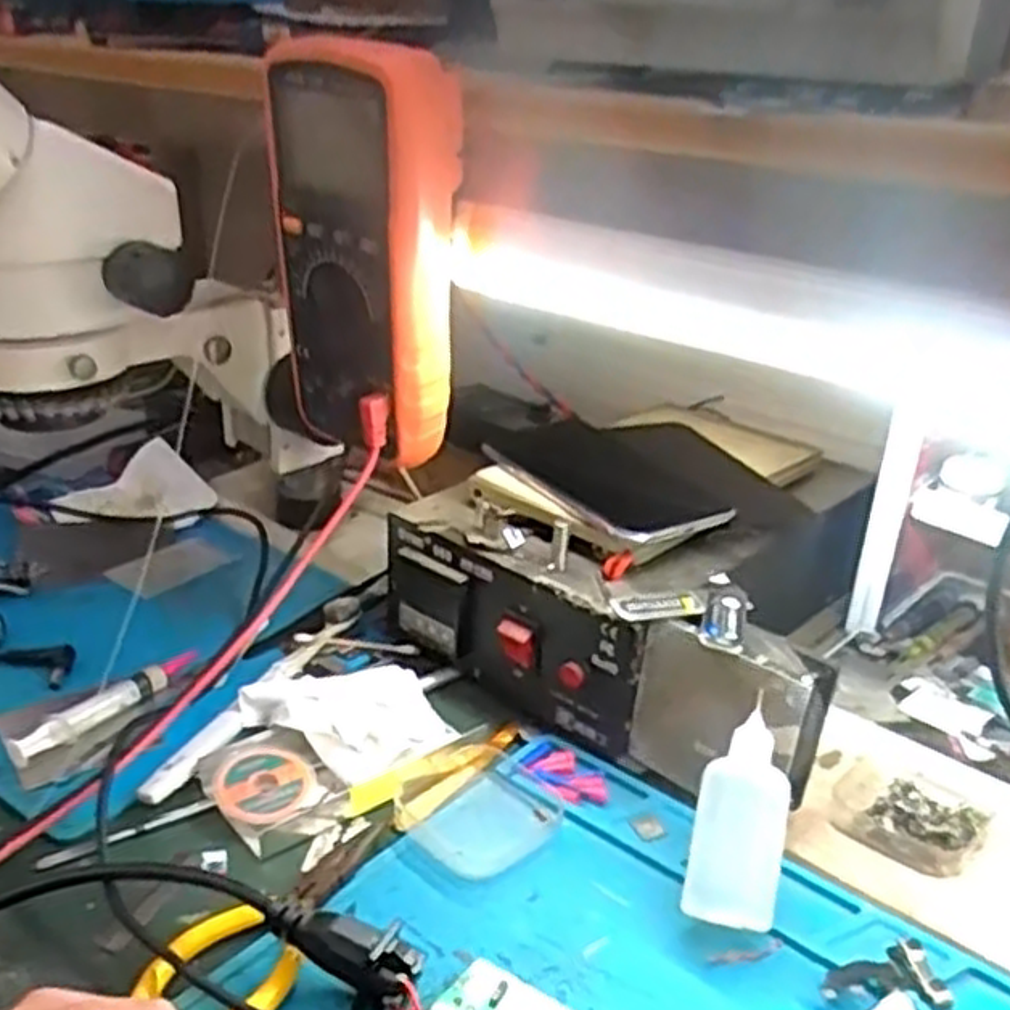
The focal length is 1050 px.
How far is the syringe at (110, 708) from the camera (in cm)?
53.7
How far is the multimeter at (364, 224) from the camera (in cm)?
47.7
